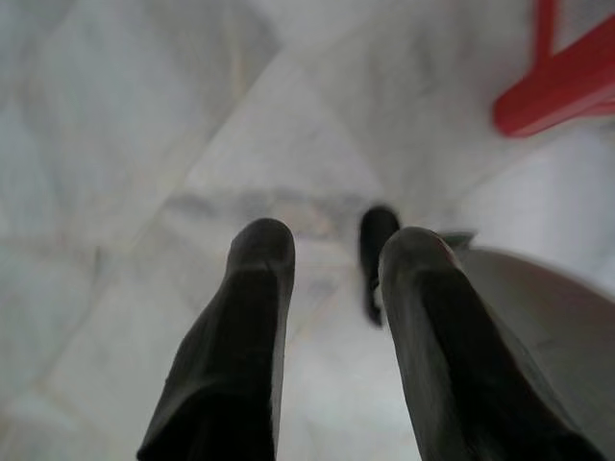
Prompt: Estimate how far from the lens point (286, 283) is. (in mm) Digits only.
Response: 91

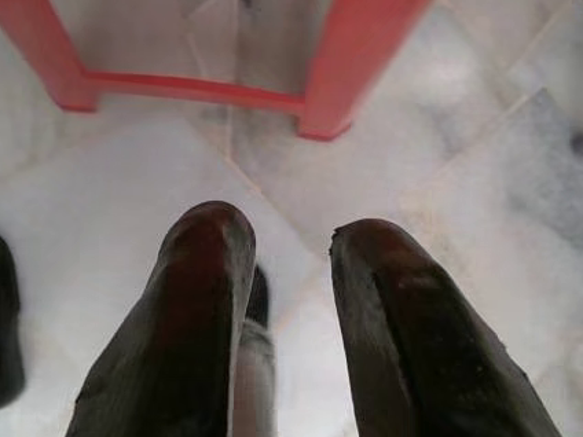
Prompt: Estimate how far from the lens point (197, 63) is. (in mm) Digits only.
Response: 633

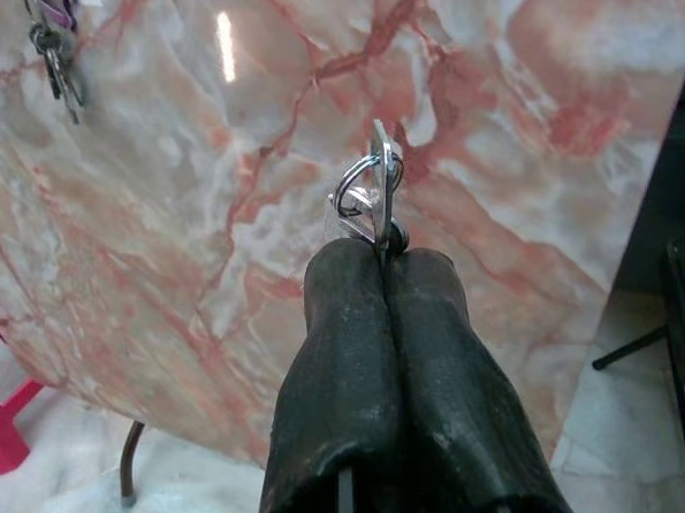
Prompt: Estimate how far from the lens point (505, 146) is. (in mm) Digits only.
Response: 298

